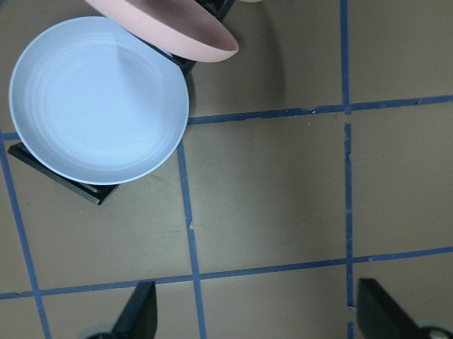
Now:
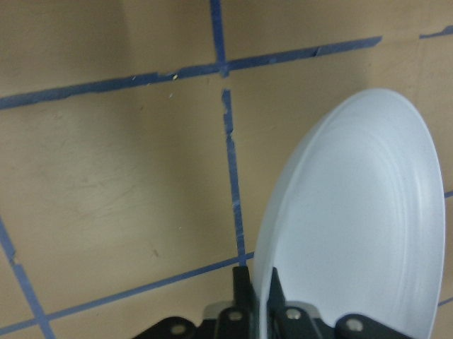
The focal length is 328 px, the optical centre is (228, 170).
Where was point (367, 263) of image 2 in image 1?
out of view
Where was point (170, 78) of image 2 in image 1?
[310, 112]
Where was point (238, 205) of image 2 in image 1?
[350, 213]
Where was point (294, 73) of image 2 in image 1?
[400, 114]
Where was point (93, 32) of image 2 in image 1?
[268, 82]
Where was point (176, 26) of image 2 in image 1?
[319, 80]
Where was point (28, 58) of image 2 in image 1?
[229, 95]
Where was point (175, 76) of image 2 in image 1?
[313, 111]
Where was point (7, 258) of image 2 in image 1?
[186, 224]
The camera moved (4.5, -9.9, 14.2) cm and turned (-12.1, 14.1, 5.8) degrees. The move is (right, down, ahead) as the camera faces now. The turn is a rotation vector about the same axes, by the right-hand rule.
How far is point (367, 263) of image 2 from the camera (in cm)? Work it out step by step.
Match in image 1: out of view, so can't triangulate
Depth by eye ≈ 23.1 cm
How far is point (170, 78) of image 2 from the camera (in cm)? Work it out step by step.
Match in image 1: (310, 112)
Lens distortion: small
Without the rotation = (310, 112) rotated by (12.1, -14.1, -5.8) degrees = (220, 35)
Shift in x = 220 - 170 = 50 px
Pixels from centre = 220 - 228 = -8 px
Depth = (focal length · move right - pixels from centre · move ahead) / shift = (328 · 4.5 - (-8) · 14.2) / 50 = (1476 - (-113.6)) / 50 = 1589.6 / 50 = 31.8 cm
